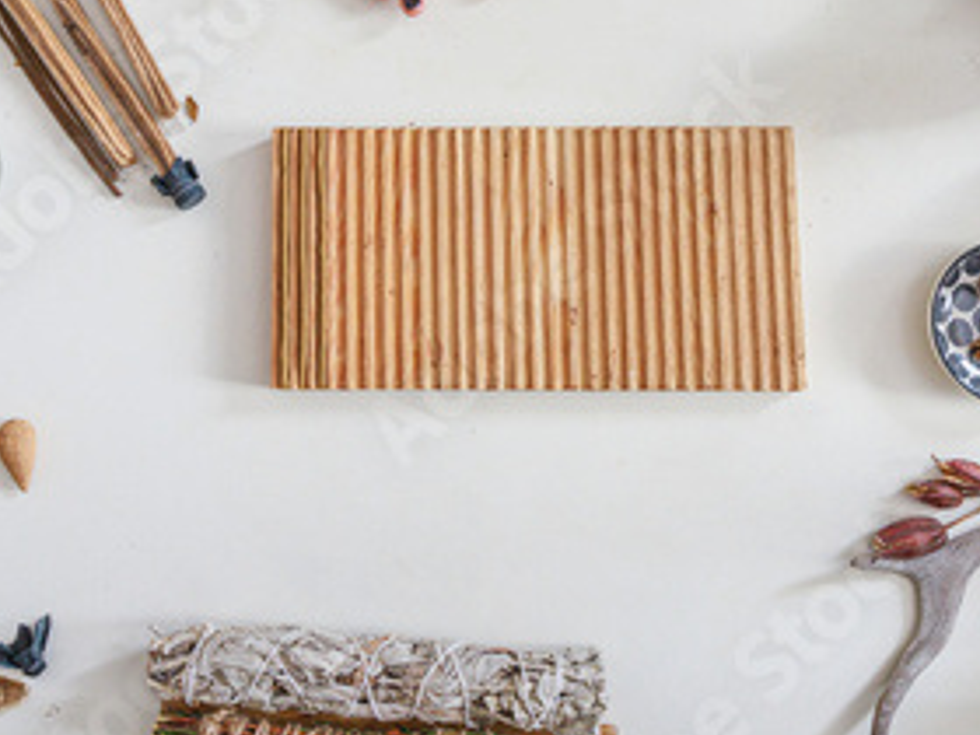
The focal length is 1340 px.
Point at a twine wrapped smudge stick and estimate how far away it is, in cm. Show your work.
Pixel: (383, 680)
Edges: (152, 659), (603, 694)
Apparent size = √((603 − 152)² + (694 − 659)²) = 452 px
Physical size ≈ 23.2 cm
Distance from the camera = focal length × physical size / apparent size = 1340 × 23.2 / 452 = 68.8 cm
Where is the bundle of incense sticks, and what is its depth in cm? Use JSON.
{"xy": [117, 89], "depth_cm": 72.4}
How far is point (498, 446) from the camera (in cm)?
72.1
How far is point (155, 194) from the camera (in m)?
0.730
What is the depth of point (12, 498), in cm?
71.8
